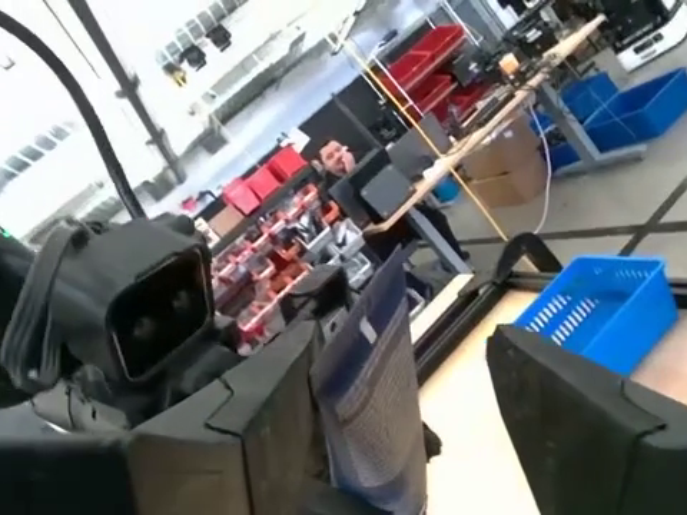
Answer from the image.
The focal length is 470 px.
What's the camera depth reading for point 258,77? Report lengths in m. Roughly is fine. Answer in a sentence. The camera is 4.2 m from point 258,77.
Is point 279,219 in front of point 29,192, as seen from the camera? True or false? true
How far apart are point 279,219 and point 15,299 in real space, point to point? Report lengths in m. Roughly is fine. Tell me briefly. Roughly 2.2 m in a straight line.
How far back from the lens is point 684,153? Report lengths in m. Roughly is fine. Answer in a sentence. I'd estimate 2.4 m.
